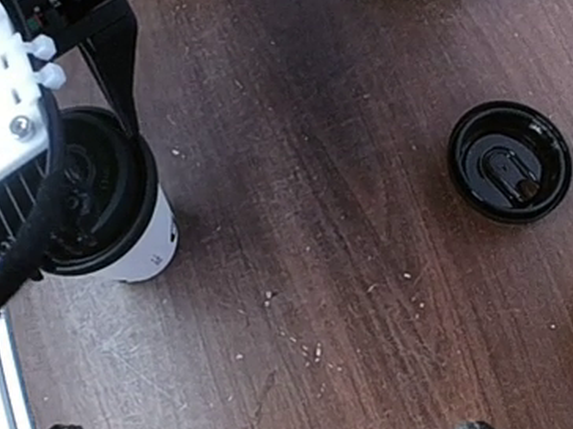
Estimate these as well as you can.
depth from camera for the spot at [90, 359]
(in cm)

About 33.6cm.

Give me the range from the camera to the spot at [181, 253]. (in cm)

About 35.4cm.

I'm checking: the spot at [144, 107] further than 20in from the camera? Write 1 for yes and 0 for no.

0

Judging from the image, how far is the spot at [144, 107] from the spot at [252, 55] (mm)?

About 92mm.

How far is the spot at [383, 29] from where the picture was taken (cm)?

About 39.6cm.

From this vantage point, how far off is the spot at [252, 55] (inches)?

About 15.5in.

